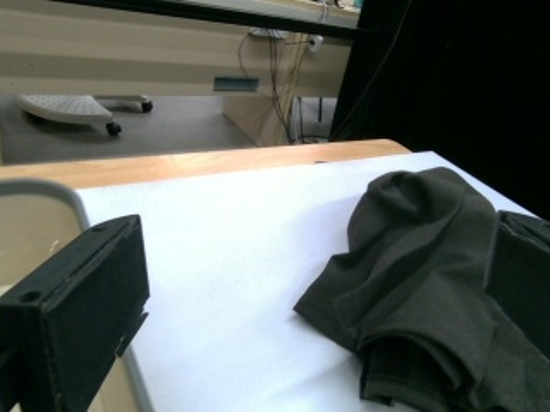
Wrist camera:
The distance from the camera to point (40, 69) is 1.22 m.
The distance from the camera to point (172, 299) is 0.31 m.
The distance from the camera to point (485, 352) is 0.23 m.
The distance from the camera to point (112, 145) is 1.71 m.
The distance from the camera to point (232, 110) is 2.18 m.
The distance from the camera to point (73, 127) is 1.77 m.
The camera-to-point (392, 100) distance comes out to 1.60 m.
